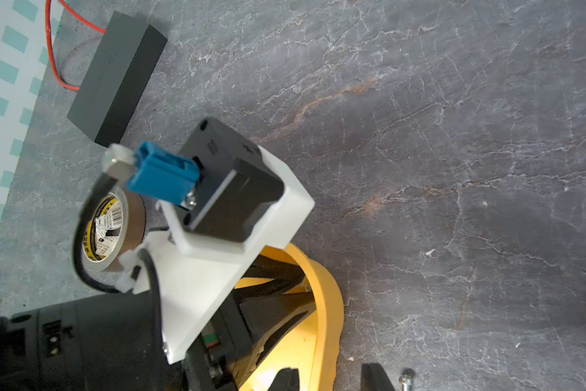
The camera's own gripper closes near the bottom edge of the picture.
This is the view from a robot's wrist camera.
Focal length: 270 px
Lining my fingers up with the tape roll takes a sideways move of 10.3 inches to the left.
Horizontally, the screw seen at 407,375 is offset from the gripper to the right.
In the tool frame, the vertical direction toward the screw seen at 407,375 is down.
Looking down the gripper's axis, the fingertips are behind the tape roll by 9.4 inches.
